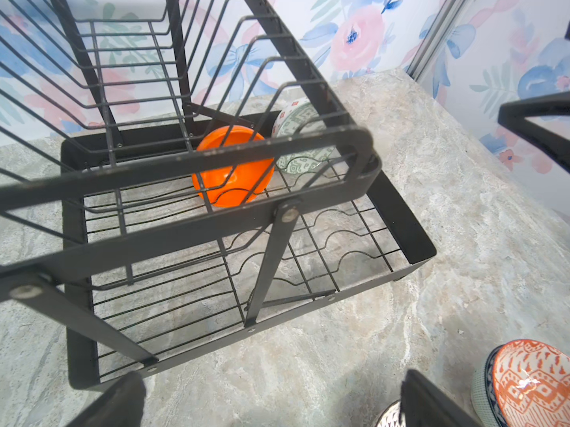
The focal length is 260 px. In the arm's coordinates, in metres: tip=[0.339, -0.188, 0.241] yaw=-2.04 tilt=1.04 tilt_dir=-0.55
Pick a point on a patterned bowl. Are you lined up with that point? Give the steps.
Patterned bowl: at (554, 412)
Going straight down, the gripper lands at: (239, 403)
Offset right in the picture ≈ 0.348 m
Offset up in the picture ≈ -0.011 m
Picture right, in the arm's axes = (cos(yaw), sin(yaw)) = (cos(-2.04), sin(-2.04)) = (-0.452, -0.892)
Picture up, in the arm's axes = (-sin(yaw), cos(yaw)) = (0.892, -0.452)
Move = offset right · picture right + offset up · picture up = 0.348 · (-0.452, -0.892) + (-0.011) · (0.892, -0.452) = (-0.167, -0.305) m
New position = tip + move = (0.339, -0.188) + (-0.167, -0.305) = (0.172, -0.493) m
Distance to move = √((-0.167)² + (-0.305)²) = 0.348 m
Lined up (within 0.02 m)? 0.348 ≥ 0.02, so no
